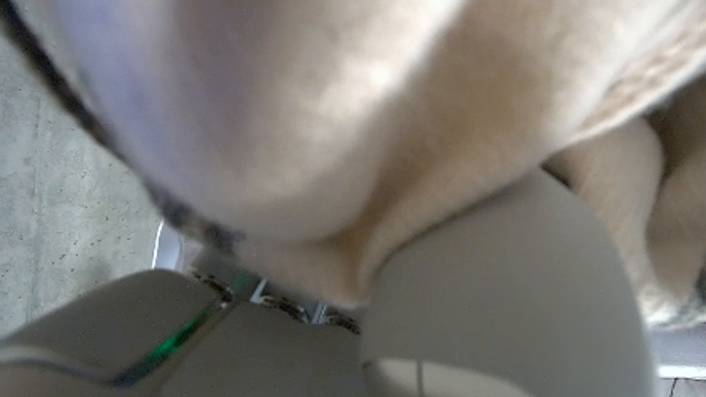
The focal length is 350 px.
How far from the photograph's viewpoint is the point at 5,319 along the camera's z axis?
50.9 cm

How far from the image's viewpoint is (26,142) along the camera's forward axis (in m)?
0.533

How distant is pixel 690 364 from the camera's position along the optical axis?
640mm

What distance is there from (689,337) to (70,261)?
1162mm

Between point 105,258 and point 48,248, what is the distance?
12.8cm

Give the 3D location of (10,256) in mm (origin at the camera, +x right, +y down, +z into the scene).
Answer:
(-452, 75, 514)

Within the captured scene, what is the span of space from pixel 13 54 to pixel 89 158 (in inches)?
6.65

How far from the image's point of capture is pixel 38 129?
0.550 m

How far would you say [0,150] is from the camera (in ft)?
1.639

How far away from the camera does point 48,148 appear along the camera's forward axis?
568mm

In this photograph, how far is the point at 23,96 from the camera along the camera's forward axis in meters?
0.527

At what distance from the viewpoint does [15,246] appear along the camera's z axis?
51.9 cm

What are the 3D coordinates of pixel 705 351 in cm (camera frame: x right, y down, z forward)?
(73.8, 29.4, 63.7)
